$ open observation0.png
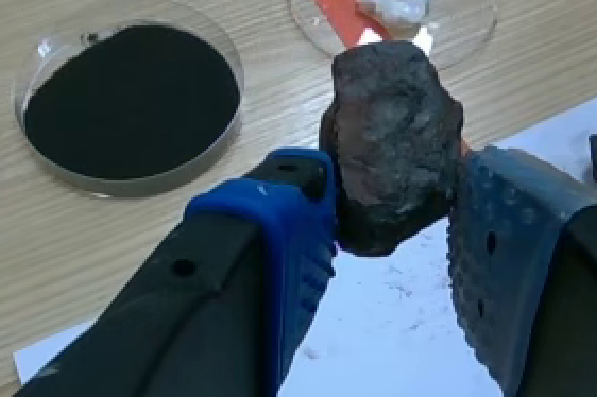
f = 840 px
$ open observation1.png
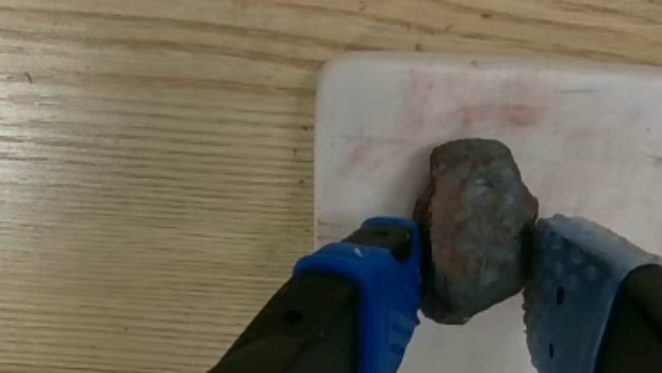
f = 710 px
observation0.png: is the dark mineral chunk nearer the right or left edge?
right
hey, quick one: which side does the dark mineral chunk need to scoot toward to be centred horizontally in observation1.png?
left
